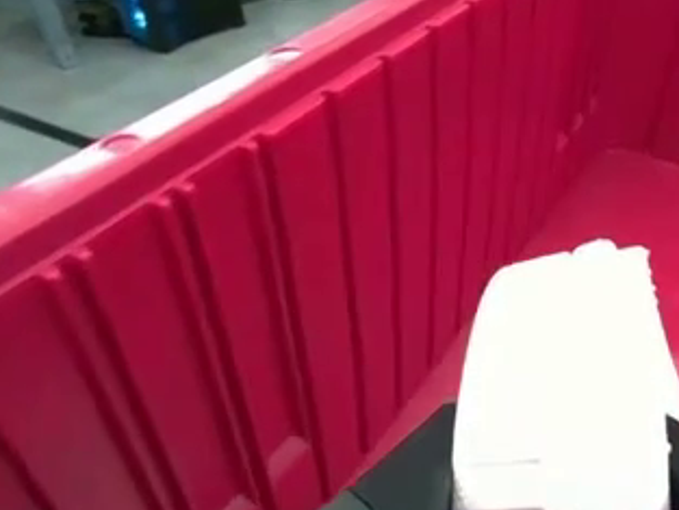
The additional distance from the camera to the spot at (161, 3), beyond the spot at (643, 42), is 261.7 centimetres.
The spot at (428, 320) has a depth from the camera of 35.4 centimetres.
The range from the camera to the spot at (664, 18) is 47.8 centimetres.
